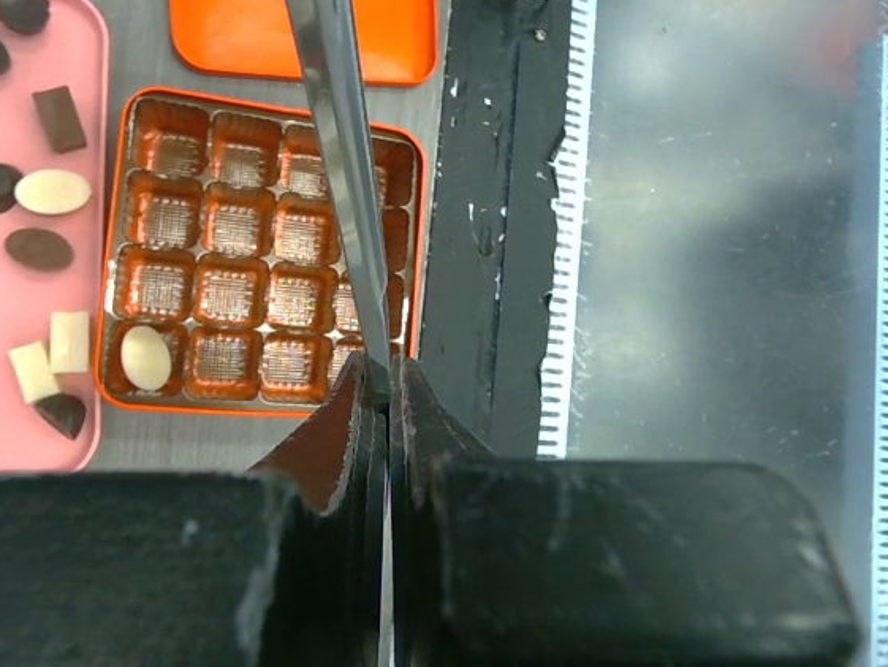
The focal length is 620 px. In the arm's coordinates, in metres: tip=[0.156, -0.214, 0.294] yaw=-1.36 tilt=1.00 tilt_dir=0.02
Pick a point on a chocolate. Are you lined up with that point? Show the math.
Chocolate: pixel (56, 108)
Where the gripper would land if lowered straight down: (270, 356)
Error right in the picture: about -0.132 m
Error up in the picture: about 0.149 m
Picture right, in the arm's axes = (cos(yaw), sin(yaw)) = (cos(-1.36), sin(-1.36)) = (0.209, -0.978)
Picture up, in the arm's axes = (-sin(yaw), cos(yaw)) = (0.978, 0.209)
Move = error right * picture right + error up * picture up = -0.132 * (0.209, -0.978) + 0.149 * (0.978, 0.209) = (0.118, 0.160) m
Target = tip + move = (0.156, -0.214) + (0.118, 0.160) = (0.274, -0.054) m
Distance to move = sqrt(0.118^2 + 0.160^2) = 0.199 m
Lined up (within 0.02 m)? 0.199 >= 0.02, so no
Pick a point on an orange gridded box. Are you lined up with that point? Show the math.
Orange gridded box: pixel (225, 254)
Where the gripper would land if lowered straight down: (270, 356)
Error right in the picture: about -0.030 m
Error up in the picture: about 0.066 m
Picture right, in the arm's axes = (cos(yaw), sin(yaw)) = (cos(-1.36), sin(-1.36)) = (0.209, -0.978)
Picture up, in the arm's axes = (-sin(yaw), cos(yaw)) = (0.978, 0.209)
Move = error right * picture right + error up * picture up = -0.030 * (0.209, -0.978) + 0.066 * (0.978, 0.209) = (0.058, 0.043) m
Target = tip + move = (0.156, -0.214) + (0.058, 0.043) = (0.214, -0.171) m
Distance to move = sqrt(0.058^2 + 0.043^2) = 0.072 m
Lined up (within 0.02 m)? 0.072 >= 0.02, so no
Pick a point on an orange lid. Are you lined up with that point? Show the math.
Orange lid: pixel (228, 13)
Where the gripper would land if lowered straight down: (270, 356)
Error right in the picture: about -0.032 m
Error up in the picture: about 0.231 m
Picture right, in the arm's axes = (cos(yaw), sin(yaw)) = (cos(-1.36), sin(-1.36)) = (0.209, -0.978)
Picture up, in the arm's axes = (-sin(yaw), cos(yaw)) = (0.978, 0.209)
Move = error right * picture right + error up * picture up = -0.032 * (0.209, -0.978) + 0.231 * (0.978, 0.209) = (0.219, 0.080) m
Target = tip + move = (0.156, -0.214) + (0.219, 0.080) = (0.375, -0.134) m
Distance to move = sqrt(0.219^2 + 0.080^2) = 0.233 m
Lined up (within 0.02 m)? 0.233 >= 0.02, so no
